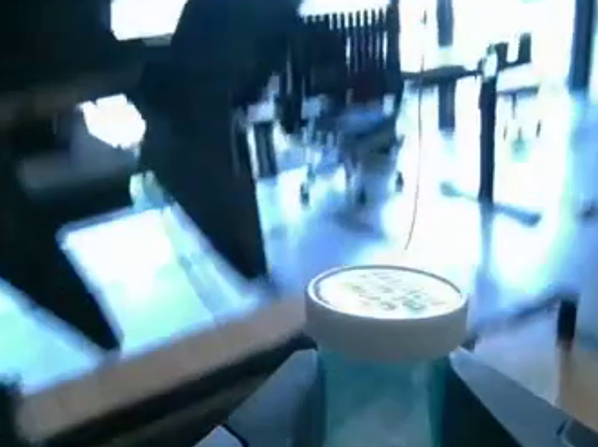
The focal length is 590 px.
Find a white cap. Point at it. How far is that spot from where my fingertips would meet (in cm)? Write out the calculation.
Where the fingertips would meet: pixel (383, 371), depth ≈ 10.9 cm
White cap: pixel (385, 308), depth ≈ 8.9 cm
Ahead = object depth - fingertip depth = 8.9 - 10.9 = -2.0 cm
Right of the fingertips ≈ -0.2 cm
Down from the fingertips ≈ -1.3 cm
Distance = √(ahead² + right² + down²) = √((-2.0)² + (-0.2)² + (-1.3)²) = 2.4 cm
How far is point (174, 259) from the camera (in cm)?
285.9
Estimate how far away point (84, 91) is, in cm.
18.0
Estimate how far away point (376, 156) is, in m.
3.46
